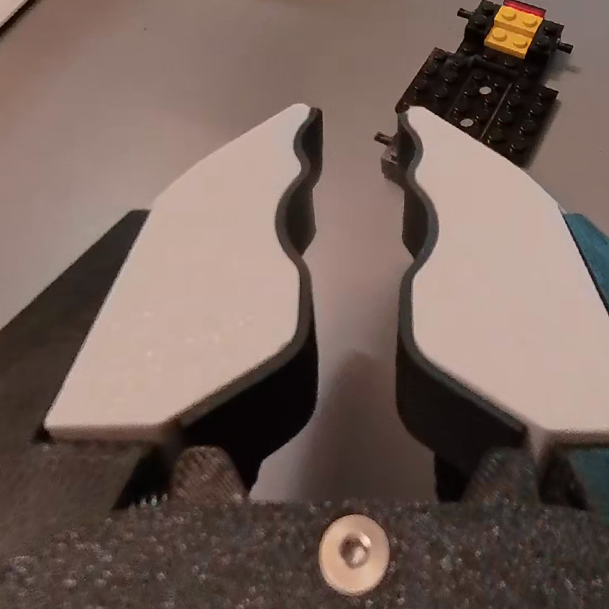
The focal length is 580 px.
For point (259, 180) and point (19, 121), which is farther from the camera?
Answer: point (19, 121)
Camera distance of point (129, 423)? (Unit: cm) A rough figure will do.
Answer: 7
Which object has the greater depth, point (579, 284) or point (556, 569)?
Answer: point (579, 284)
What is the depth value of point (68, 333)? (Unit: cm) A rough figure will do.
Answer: 8
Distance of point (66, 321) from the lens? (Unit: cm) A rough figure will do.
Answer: 8
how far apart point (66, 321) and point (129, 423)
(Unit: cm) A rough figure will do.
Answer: 2
